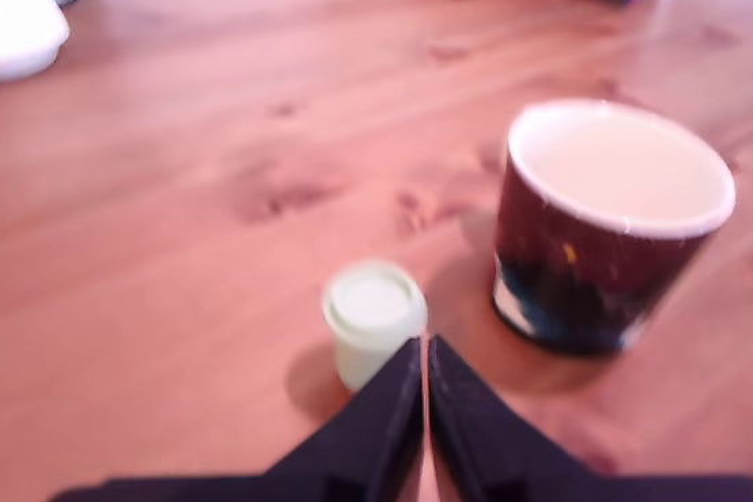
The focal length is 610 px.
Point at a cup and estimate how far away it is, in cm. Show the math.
Pixel: (616, 193)
Endpoints: (598, 352), (629, 108)
Size in pixels = √((629 − 598)² + (352 − 108)²) = 246 px
Actual size ≈ 10.2 cm
Distance from the camera = focal length × actual size ÷ size in pixels = 610 × 10.2 ÷ 246 = 25.3 cm
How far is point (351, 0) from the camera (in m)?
0.53
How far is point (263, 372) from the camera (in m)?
0.23
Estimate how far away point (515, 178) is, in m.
0.22
